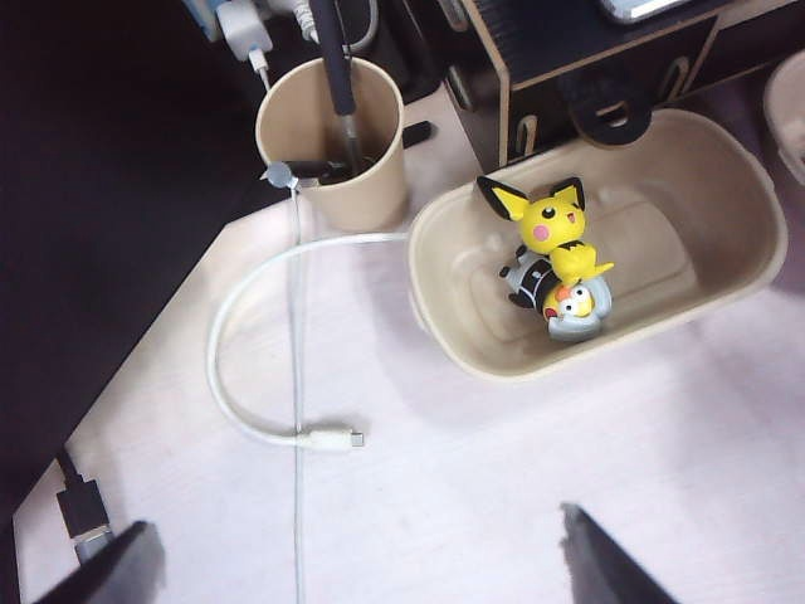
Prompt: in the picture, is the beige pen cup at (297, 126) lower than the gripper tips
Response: nope

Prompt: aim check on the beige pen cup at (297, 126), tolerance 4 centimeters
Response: nope

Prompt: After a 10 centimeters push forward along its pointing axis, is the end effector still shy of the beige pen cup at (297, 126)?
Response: yep

